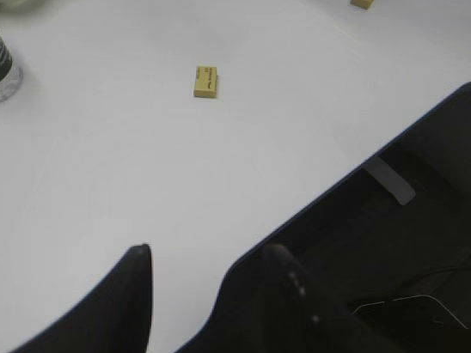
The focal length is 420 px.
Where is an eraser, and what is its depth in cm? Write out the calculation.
Pixel: (206, 74)
Endpoints: (196, 81), (217, 83)
Span in the image = √((217 - 196)² + (83 - 81)²) = 21 px
Actual span ≈ 2.1 cm
Distance = focal length · actual span / span in the image = 420 · 2.1 / 21 = 42.0 cm
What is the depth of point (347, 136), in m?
0.394
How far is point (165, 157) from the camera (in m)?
0.387
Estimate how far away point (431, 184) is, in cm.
110.6
